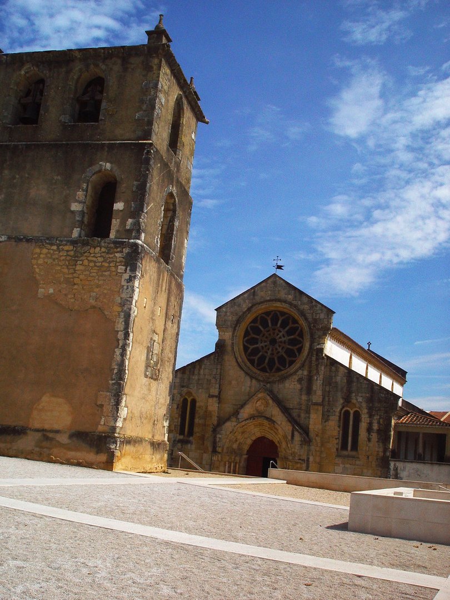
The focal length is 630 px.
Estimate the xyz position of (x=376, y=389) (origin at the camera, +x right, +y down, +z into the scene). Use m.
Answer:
(6.41, 3.77, 26.52)

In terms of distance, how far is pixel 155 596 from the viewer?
12.5ft

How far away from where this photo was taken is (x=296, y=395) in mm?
27656

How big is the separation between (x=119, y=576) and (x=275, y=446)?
24.7 metres

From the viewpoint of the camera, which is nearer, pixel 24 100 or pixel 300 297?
pixel 24 100

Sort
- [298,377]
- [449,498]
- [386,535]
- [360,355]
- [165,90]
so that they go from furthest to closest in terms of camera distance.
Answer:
1. [360,355]
2. [298,377]
3. [165,90]
4. [449,498]
5. [386,535]

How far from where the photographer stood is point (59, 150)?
49.5 ft

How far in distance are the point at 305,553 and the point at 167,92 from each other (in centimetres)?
1291

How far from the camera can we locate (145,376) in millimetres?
14711

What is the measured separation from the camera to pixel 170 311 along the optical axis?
53.5ft

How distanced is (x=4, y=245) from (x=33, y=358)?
9.42 ft

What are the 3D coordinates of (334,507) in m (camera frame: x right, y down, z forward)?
(1.87, 3.55, 10.73)

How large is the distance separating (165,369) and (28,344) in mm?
3728

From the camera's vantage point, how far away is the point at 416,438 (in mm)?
28109

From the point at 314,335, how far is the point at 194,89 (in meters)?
13.7

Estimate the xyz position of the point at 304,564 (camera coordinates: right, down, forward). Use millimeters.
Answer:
(646, 2145, 5078)

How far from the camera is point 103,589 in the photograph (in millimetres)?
3812

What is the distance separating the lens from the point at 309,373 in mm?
27672

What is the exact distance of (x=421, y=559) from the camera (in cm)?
613

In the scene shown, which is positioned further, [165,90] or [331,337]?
[331,337]

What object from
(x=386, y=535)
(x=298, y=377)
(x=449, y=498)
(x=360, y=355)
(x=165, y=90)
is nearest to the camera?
(x=386, y=535)

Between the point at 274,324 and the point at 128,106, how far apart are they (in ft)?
52.2
